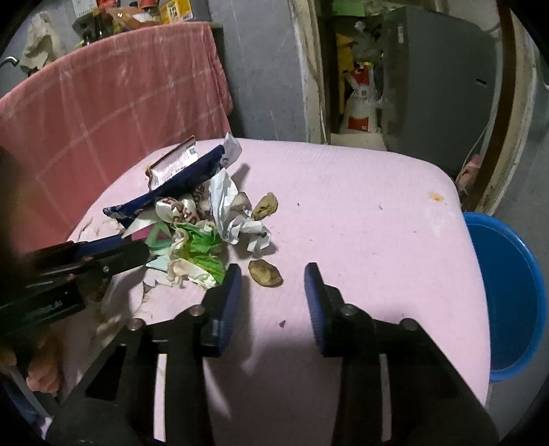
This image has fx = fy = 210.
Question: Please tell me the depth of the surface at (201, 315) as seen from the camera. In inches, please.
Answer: 2.9

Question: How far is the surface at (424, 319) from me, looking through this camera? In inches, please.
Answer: 3.2

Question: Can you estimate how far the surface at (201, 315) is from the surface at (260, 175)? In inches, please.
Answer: 6.3

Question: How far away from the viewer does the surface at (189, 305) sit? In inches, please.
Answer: 4.4

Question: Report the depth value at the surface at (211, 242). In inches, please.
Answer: 4.9

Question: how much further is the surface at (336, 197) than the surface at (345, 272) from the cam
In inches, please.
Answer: 1.9

